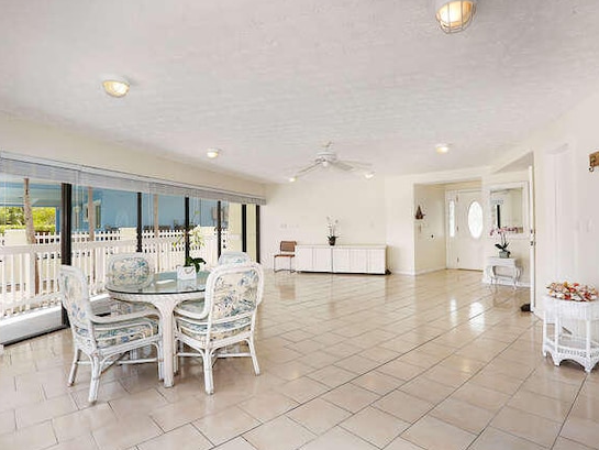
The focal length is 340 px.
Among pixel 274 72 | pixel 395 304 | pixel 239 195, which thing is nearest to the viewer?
pixel 274 72

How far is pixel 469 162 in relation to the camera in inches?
243

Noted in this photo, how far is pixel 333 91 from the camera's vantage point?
2964mm

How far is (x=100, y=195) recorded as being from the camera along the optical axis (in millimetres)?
4934

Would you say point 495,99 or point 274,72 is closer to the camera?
point 274,72

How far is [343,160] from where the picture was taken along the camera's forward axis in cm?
582

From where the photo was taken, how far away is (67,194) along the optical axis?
441 centimetres

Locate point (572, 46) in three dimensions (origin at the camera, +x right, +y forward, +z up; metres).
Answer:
(1.78, 2.21, 1.16)

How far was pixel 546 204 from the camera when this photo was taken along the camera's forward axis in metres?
4.02

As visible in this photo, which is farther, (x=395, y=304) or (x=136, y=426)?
(x=395, y=304)

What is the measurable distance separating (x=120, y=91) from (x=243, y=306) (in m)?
1.95

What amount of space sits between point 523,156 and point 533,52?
2.86 meters

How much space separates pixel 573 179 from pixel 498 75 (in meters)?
1.47

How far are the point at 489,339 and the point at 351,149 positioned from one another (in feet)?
9.94

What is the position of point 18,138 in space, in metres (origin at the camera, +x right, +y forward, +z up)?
(-2.93, 3.63, 0.91)

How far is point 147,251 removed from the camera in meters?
5.86

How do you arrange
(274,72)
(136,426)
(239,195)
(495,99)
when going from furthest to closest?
(239,195) → (495,99) → (274,72) → (136,426)

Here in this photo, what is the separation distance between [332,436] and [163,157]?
4.90m

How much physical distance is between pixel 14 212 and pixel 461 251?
8.60 meters

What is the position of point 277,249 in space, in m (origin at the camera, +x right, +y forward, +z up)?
(-0.58, 9.17, -0.64)

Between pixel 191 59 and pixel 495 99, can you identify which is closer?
pixel 191 59

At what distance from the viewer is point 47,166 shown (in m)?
3.99

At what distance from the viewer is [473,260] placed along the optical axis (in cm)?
832
